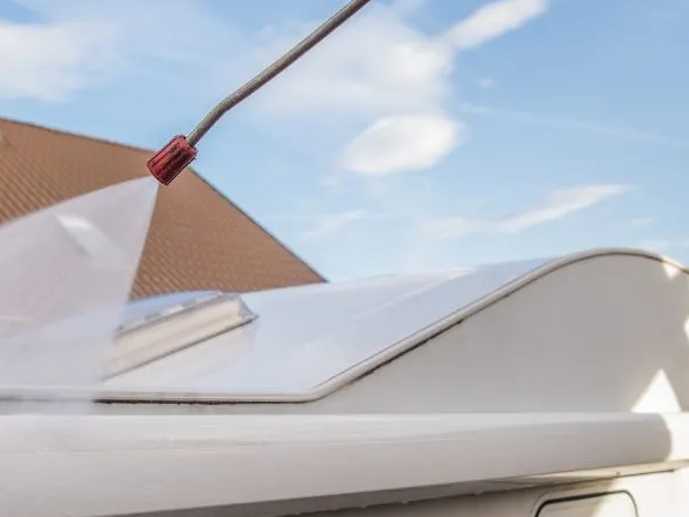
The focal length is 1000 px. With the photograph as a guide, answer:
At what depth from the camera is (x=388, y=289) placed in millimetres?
2414

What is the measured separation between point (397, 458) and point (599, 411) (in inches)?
33.2

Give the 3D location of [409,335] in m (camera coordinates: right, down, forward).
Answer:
(0.13, 0.15, 1.97)

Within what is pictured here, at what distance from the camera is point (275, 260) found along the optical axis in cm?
1229

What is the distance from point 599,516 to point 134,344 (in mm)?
1126

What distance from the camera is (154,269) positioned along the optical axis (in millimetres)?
9926

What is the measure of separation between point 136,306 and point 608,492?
121 centimetres

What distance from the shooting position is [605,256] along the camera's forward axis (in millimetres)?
2538

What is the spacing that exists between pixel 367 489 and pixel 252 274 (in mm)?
10005

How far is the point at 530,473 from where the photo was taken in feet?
6.48

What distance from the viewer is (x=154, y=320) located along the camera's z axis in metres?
2.32

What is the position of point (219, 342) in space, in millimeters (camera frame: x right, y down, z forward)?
(-294, 198, 2350)

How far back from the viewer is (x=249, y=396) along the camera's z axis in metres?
1.59

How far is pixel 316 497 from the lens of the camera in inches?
61.3

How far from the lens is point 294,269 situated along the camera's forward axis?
12758 millimetres

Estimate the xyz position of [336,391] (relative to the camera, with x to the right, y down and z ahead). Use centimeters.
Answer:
(-1, 23, 174)
